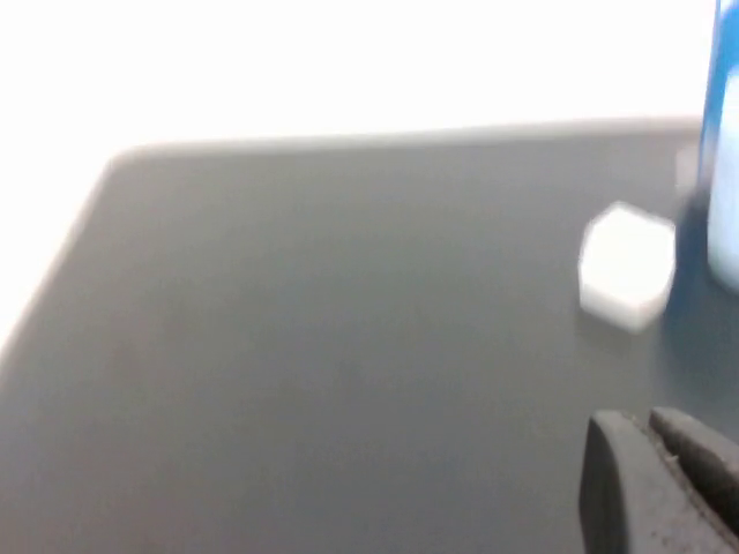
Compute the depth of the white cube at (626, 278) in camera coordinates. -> 37.0 centimeters
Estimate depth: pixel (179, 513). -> 27.8 centimeters
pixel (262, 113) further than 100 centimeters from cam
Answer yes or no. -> No
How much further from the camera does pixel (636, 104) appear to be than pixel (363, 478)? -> 32.9 centimeters
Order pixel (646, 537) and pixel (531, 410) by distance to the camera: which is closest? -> Pixel (646, 537)
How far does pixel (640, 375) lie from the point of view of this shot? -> 34.3 centimeters
